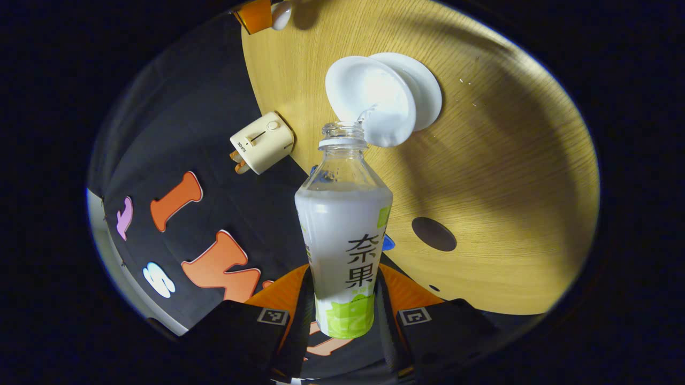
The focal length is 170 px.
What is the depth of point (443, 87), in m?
0.059
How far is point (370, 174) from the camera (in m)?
0.093
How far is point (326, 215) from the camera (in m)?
0.080
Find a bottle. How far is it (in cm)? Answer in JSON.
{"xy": [342, 230], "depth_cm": 8.2}
